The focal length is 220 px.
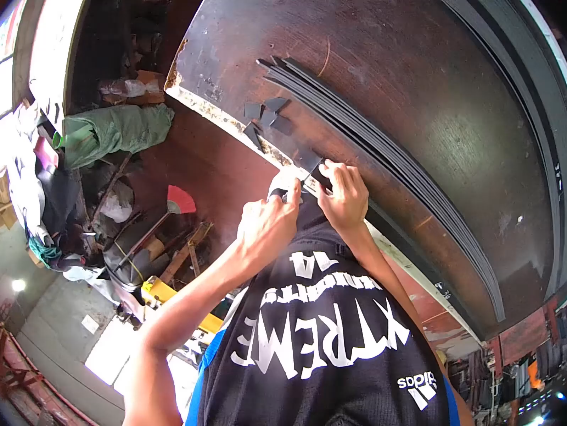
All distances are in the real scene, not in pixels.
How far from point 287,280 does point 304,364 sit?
0.478 feet

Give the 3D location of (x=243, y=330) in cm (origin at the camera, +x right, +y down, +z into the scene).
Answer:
(-4.8, 14.2, 23.5)

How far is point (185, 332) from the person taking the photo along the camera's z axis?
255 millimetres

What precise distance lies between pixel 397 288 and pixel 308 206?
28.3 centimetres

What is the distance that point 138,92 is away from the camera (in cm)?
93.5

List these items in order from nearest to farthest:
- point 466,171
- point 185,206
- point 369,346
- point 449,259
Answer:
point 369,346, point 466,171, point 449,259, point 185,206

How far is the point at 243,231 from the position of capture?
0.298 m

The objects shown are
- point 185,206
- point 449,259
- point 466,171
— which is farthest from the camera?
point 185,206

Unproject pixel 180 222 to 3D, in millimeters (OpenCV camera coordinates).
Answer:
(-897, 85, 1747)

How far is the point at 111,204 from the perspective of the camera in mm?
1766

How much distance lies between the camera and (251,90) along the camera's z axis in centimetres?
35.1

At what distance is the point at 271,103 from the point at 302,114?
0.059 meters

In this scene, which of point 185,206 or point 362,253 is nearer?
point 362,253

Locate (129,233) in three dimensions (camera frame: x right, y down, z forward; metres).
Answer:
(-1.671, 0.221, 1.943)

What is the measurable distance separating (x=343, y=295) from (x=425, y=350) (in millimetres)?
145

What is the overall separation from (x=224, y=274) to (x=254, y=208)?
9.9 centimetres

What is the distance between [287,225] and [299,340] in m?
0.150

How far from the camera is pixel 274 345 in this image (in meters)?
0.203

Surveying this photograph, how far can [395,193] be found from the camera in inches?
15.25

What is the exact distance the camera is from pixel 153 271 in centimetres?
131.8

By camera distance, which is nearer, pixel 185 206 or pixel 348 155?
pixel 348 155

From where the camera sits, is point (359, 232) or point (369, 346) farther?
point (359, 232)

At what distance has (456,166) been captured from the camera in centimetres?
31.2
